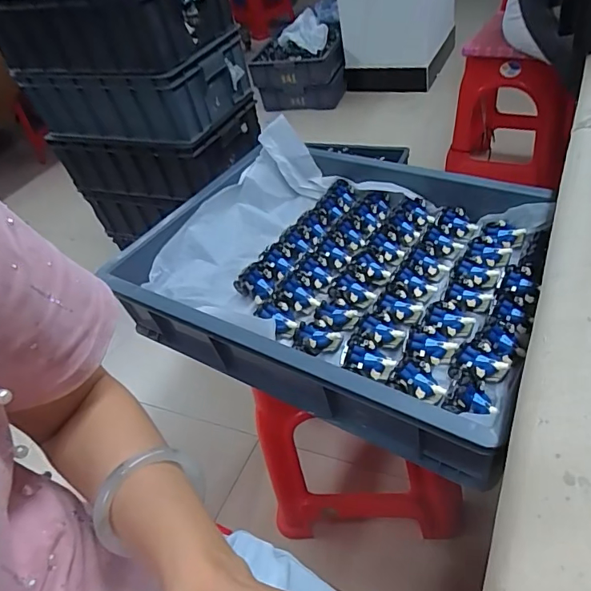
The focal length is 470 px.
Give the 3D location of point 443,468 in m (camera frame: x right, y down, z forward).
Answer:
(0.169, 0.197, 0.503)

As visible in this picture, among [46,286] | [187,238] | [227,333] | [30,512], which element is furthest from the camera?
[187,238]

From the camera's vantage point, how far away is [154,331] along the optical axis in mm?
776

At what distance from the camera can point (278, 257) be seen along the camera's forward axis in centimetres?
74.1

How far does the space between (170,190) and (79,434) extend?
4.127ft

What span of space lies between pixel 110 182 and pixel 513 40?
1330mm

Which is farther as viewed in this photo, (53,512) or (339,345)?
(339,345)

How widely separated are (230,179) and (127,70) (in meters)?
0.614

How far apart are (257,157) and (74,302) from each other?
0.678 meters

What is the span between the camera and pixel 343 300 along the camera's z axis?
65.5 centimetres

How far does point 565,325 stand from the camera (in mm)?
342

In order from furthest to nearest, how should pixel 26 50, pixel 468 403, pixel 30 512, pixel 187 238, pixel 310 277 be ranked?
1. pixel 26 50
2. pixel 187 238
3. pixel 310 277
4. pixel 468 403
5. pixel 30 512

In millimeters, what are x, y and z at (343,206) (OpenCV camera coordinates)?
(91, -149, 838)

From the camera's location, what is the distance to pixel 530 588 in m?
0.222

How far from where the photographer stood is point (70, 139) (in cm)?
160.2

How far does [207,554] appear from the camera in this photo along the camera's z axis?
8.91 inches

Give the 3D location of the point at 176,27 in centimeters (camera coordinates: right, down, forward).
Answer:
(-29.0, -67.6, 133.5)

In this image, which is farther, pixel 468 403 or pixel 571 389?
pixel 468 403

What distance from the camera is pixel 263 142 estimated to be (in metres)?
0.930

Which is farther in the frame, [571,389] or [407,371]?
[407,371]

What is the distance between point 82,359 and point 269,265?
1.455 ft

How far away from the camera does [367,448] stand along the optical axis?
3.438 feet

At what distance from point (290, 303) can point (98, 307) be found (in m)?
0.366
